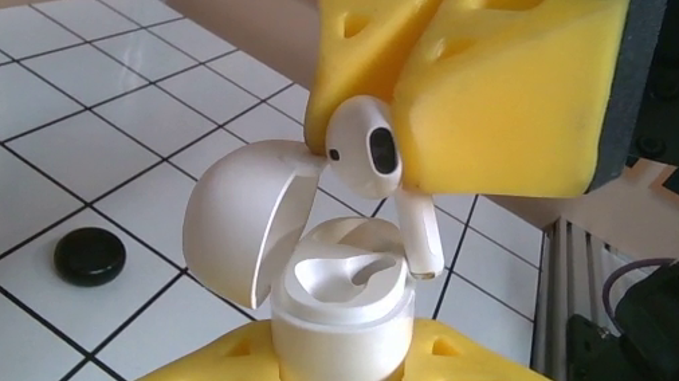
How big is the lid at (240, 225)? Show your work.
True size ≈ 2.5 cm
Endpoints: (211, 289), (280, 141)
Size in the image = √((280 - 211)² + (289 - 141)²) = 163 px
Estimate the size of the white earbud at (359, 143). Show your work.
True size ≈ 1.4 cm
Endpoints: (349, 99), (373, 197)
Size in the image = √((373 - 349)² + (197 - 99)²) = 101 px
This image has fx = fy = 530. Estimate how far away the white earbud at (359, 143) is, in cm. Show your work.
Depth = focal length × true size / size in the image = 530 × 1.4 / 101 = 7.3 cm
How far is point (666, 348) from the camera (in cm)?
41.0
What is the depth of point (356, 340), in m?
0.070
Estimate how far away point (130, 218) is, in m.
0.447
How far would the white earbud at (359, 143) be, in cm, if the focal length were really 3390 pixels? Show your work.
Depth = focal length × true size / size in the image = 3390 × 1.4 / 101 = 47.0 cm
